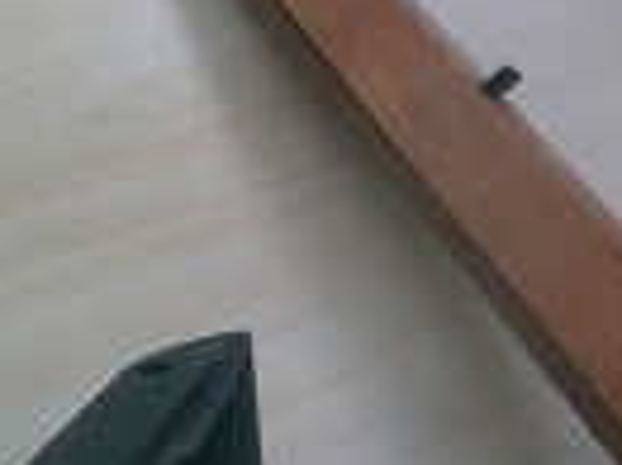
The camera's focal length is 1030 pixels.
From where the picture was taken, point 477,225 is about 14.0 centimeters away.
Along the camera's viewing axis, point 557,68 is 20.7 centimeters out.
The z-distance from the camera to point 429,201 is 14.7 centimeters.
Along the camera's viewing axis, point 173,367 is 9.0 centimeters out.
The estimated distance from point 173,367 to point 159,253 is 9.0 centimeters.
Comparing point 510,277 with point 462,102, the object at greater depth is point 462,102.
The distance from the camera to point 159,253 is 17.8 centimeters.
